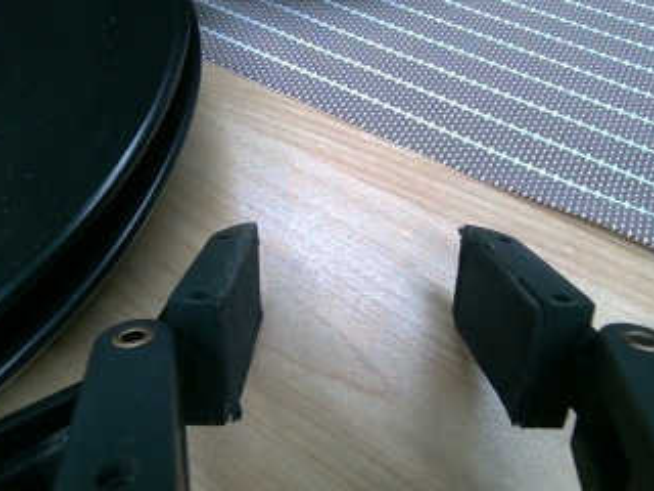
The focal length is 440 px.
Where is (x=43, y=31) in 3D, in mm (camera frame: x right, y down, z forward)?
(-83, -63, 128)

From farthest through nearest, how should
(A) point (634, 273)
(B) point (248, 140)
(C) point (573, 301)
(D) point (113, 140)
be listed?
1. (B) point (248, 140)
2. (A) point (634, 273)
3. (D) point (113, 140)
4. (C) point (573, 301)

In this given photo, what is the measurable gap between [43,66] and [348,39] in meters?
0.10

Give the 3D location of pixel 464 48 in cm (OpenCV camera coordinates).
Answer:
(4.9, -7.1, 15.9)

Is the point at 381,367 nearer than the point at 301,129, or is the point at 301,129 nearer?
the point at 381,367

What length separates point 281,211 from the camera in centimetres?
12.3

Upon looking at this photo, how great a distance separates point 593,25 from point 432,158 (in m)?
0.10

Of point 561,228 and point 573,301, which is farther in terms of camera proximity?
point 561,228

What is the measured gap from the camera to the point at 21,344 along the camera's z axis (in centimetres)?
7.6

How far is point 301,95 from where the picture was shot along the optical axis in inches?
5.72

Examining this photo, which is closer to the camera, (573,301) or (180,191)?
(573,301)

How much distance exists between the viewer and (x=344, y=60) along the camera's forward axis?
154 mm

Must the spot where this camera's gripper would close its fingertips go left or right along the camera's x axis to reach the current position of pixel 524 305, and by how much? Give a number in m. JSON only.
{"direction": "right", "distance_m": 0.024}

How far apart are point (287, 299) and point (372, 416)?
0.03 meters

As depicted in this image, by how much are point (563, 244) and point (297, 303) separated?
0.239 ft

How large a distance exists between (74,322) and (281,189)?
0.06 meters

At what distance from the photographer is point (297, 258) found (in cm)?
11.6

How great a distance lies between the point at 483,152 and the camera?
0.441 feet

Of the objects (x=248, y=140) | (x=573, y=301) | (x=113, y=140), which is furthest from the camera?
(x=248, y=140)

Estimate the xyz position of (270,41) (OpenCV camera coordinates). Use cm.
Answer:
(-2.0, -7.3, 15.8)

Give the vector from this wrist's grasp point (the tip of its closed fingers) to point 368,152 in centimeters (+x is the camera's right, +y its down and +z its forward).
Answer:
(0.5, -3.7, 2.2)

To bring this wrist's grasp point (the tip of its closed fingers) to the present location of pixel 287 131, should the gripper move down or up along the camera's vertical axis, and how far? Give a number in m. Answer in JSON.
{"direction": "up", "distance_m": 0.044}

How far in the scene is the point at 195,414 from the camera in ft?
0.24

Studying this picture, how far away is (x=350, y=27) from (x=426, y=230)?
0.292 ft

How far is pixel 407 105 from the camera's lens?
0.471 ft

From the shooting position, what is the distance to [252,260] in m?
0.09

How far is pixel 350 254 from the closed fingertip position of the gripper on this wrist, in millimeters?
8
